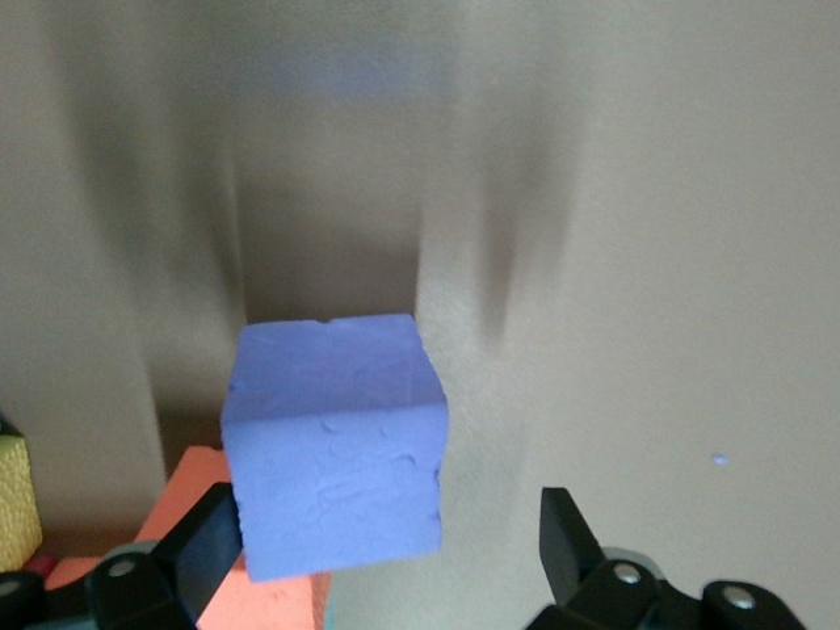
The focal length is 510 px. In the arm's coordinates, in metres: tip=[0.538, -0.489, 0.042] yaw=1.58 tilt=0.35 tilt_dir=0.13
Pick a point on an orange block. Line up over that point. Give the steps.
Orange block: pixel (284, 604)
Spot straight below the gripper: (392, 512)
Offset right in the image ≈ -0.037 m
Offset up in the image ≈ -0.031 m
Image right, in the arm's axes = (cos(yaw), sin(yaw)) = (cos(1.58), sin(1.58)) = (-0.009, 1.000)
Image up, in the arm's axes = (-sin(yaw), cos(yaw)) = (-1.000, -0.009)
Move = offset right * image right + offset up * image up = -0.037 * (-0.009, 1.000) + (-0.031) * (-1.000, -0.009) = (0.031, -0.037) m
Goal = tip + move = (0.538, -0.489) + (0.031, -0.037) = (0.569, -0.526) m
Length of the move = sqrt(0.031^2 + (-0.037)^2) = 0.048 m
Already lined up (within 0.02 m)? 0.048 >= 0.02, so no
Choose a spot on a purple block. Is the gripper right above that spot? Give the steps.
Purple block: pixel (336, 419)
Spot straight below the gripper: (392, 512)
Offset right in the image ≈ -0.012 m
Offset up in the image ≈ 0.050 m
Image right, in the arm's axes = (cos(yaw), sin(yaw)) = (cos(1.58), sin(1.58)) = (-0.009, 1.000)
Image up, in the arm's axes = (-sin(yaw), cos(yaw)) = (-1.000, -0.009)
Move = offset right * image right + offset up * image up = -0.012 * (-0.009, 1.000) + 0.050 * (-1.000, -0.009) = (-0.050, -0.012) m
Goal = tip + move = (0.538, -0.489) + (-0.050, -0.012) = (0.488, -0.501) m
Length of the move = sqrt((-0.050)^2 + (-0.012)^2) = 0.051 m
Lined up (within 0.02 m)? 0.051 >= 0.02, so no
